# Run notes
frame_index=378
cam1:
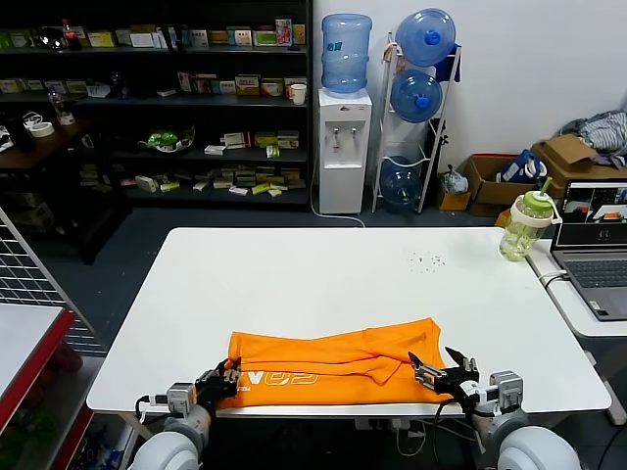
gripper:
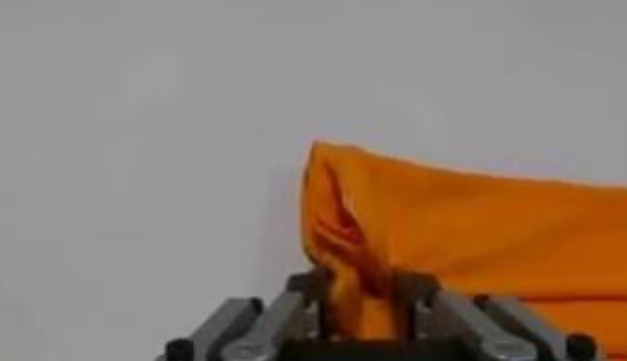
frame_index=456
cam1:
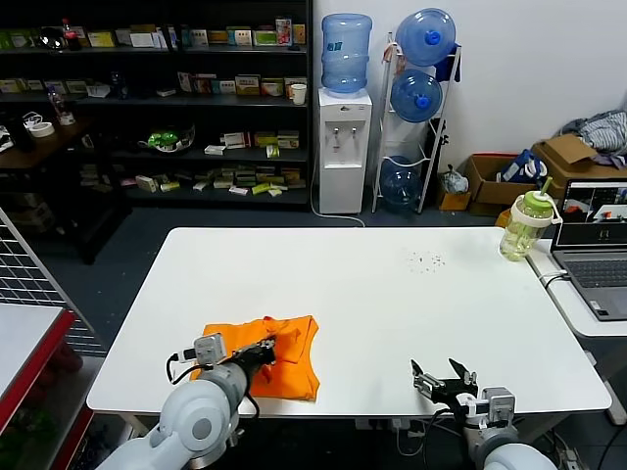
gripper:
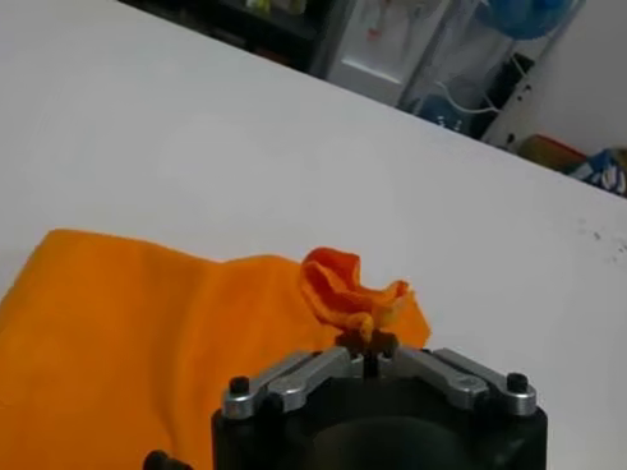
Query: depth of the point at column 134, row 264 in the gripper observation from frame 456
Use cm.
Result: Approximately 30.2 centimeters.
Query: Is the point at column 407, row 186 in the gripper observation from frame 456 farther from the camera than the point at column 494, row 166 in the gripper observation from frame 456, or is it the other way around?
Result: Probably the point at column 494, row 166 in the gripper observation from frame 456.
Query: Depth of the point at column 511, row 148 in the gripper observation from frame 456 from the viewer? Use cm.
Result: 211.3 centimeters from the camera.
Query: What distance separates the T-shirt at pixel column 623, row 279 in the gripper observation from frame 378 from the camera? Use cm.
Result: Depth: 25.6 centimeters.
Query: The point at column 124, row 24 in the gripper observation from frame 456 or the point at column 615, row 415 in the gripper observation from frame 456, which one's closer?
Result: I'd say the point at column 615, row 415 in the gripper observation from frame 456.
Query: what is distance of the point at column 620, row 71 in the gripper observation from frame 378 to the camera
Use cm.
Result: It's roughly 40.2 centimeters from the lens.
